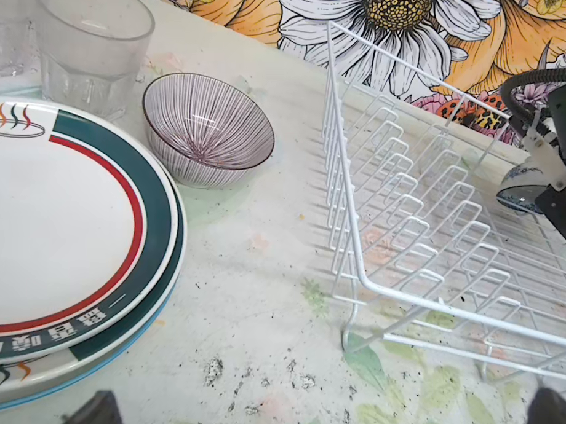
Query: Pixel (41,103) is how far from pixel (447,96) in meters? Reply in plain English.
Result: It's about 0.635 meters.
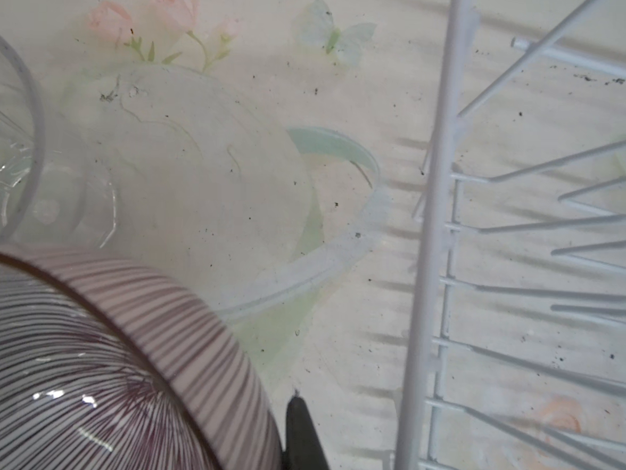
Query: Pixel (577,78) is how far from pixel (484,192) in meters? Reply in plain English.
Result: It's about 0.095 meters.
